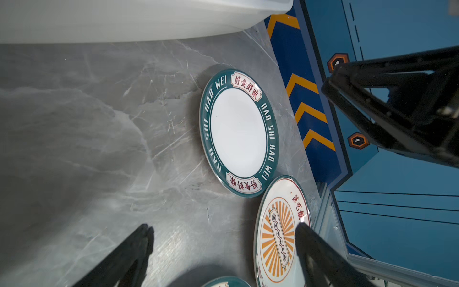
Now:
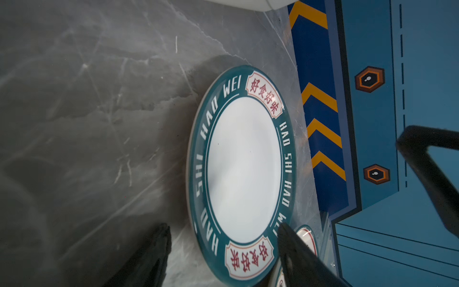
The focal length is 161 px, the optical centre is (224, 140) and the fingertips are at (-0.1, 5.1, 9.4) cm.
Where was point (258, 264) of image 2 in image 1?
[250, 189]
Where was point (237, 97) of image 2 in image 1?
[225, 88]
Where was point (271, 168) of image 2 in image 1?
[257, 136]
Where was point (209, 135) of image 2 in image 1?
[210, 109]
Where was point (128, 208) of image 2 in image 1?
[174, 144]
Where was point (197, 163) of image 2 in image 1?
[204, 123]
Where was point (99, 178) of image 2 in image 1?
[161, 128]
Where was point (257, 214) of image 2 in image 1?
[249, 163]
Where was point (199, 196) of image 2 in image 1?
[208, 140]
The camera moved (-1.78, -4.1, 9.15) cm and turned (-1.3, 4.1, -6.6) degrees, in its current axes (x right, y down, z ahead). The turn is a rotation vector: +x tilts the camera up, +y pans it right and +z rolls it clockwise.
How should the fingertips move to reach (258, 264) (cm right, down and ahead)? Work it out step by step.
In image 1: (250, 189)
Lens distortion: small
Corrected for the turn = (250, 189) rotated by (1.3, -4.1, 6.6) degrees = (233, 187)
Shift in y = 187 - 264 = -77 px
Pixels from centre = 187 - 140 = 47 px
Depth = (focal length * move down - pixels from centre * move ahead) / shift = (161 * (-4.1) - 47 * 9.15) / (-77) = (-660.1 - 430.05) / (-77) = -1090.15 / (-77) = 14.2 cm
Right of the camera: about 3.1 cm
Down from the camera: about 10.2 cm
Offset = (right, down, depth) - fingertips = (3.1, 10.2, 14.2) - (-0.1, 5.1, 9.4) = (3.2, 5.1, 4.8) cm
Between the fingers? no
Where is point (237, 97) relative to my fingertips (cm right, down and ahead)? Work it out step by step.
In image 1: (225, 88)
Lens distortion: small
Corrected for the turn = (225, 88) rotated by (1.3, -4.1, 6.6) degrees = (220, 84)
Shift in x = 220 - 237 = -17 px
Pixels from centre = 220 - 224 = -4 px
Depth = (focal length * move right - pixels from centre * move ahead) / shift = (161 * (-1.78) - (-4) * 9.15) / (-17) = (-286.58 - (-36.6)) / (-17) = -249.98 / (-17) = 14.7 cm
Right of the camera: about 1.2 cm
Down from the camera: about -3.7 cm
Offset = (right, down, depth) - fingertips = (1.2, -3.7, 14.7) - (-0.1, 5.1, 9.4) = (1.3, -8.8, 5.3) cm
Between the fingers? no
